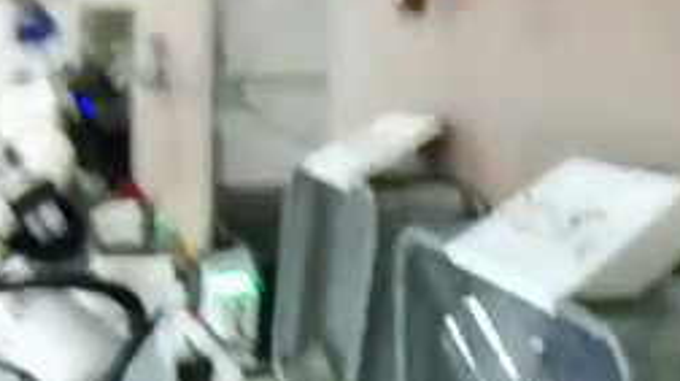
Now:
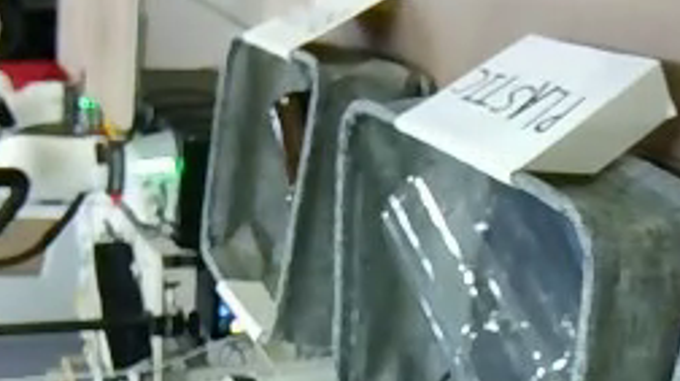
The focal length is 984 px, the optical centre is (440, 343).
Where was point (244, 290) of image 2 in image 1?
out of view
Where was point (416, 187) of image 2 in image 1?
[471, 308]
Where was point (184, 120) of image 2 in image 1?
[260, 238]
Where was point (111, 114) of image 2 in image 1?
[188, 234]
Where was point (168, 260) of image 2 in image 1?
[248, 374]
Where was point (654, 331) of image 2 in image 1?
out of view
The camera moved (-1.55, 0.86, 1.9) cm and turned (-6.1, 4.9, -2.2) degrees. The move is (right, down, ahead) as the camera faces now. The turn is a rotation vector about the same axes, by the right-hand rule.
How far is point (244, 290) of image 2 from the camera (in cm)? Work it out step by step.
Match in image 1: out of view, so can't triangulate
Depth: about 78.2 cm
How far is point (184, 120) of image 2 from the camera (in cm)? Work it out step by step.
Match in image 1: (260, 238)
Lens distortion: too large to triangulate
Depth: about 158.7 cm
